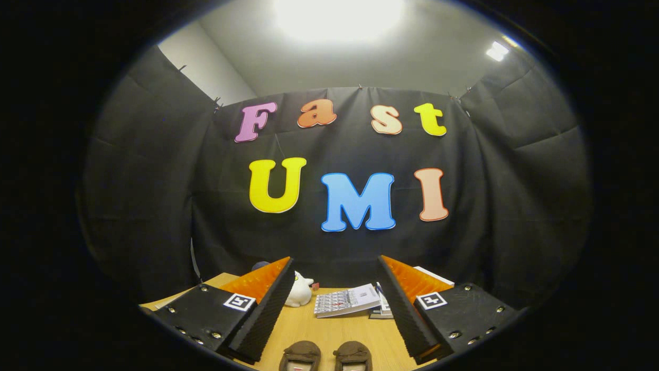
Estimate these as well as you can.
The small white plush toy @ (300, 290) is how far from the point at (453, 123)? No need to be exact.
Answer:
1333 mm
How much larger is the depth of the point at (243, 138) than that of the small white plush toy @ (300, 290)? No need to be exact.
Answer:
403 mm
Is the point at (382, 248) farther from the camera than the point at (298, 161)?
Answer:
No
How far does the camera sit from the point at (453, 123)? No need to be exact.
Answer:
845 mm
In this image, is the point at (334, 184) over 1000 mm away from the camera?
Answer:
No
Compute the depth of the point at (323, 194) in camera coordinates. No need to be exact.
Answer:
828 mm
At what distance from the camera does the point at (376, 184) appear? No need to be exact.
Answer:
812 mm
